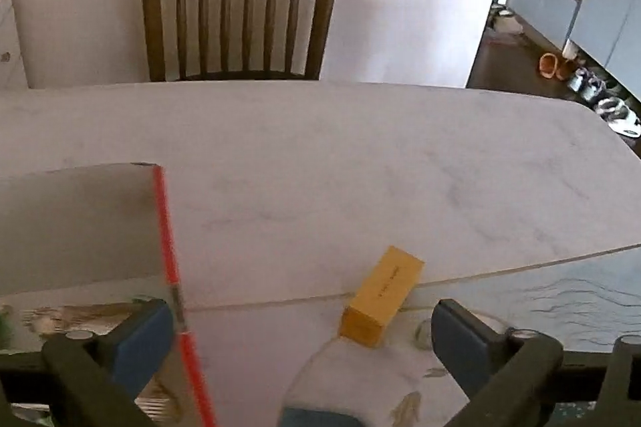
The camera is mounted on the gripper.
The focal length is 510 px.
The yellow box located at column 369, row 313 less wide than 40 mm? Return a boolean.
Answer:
True
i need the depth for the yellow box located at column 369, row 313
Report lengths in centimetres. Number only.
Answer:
29.2
